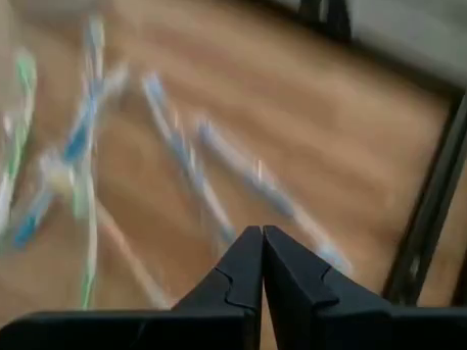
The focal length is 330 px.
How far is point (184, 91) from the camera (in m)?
0.32
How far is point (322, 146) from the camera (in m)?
0.31
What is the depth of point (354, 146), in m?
0.31
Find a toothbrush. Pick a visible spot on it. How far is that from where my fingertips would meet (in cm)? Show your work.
Where the fingertips would meet: pixel (266, 236), depth ≈ 10.9 cm
Toothbrush: pixel (255, 176), depth ≈ 29.5 cm
Forward = object depth - fingertip depth = 29.5 - 10.9 = 18.6 cm
Right of the fingertips ≈ 0.9 cm
Down from the fingertips ≈ -2.2 cm
Total distance = sqrt(forward^2 + right^2 + down^2) = sqrt(18.6^2 + 0.9^2 + (-2.2)^2) = 18.8 cm
